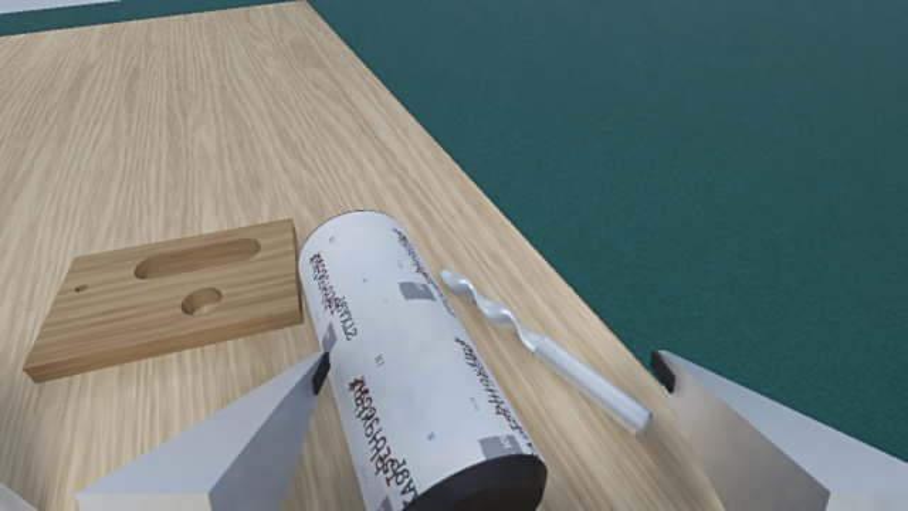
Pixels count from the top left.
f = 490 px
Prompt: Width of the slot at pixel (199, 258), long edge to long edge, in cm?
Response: 2.1 centimetres

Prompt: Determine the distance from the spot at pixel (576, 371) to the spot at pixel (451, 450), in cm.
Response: 8.6 centimetres

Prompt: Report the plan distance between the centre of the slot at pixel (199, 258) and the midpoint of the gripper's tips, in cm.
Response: 17.4 centimetres

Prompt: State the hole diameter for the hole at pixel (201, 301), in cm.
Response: 1.9 centimetres

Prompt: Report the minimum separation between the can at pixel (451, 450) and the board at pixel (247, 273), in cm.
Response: 0.8 centimetres

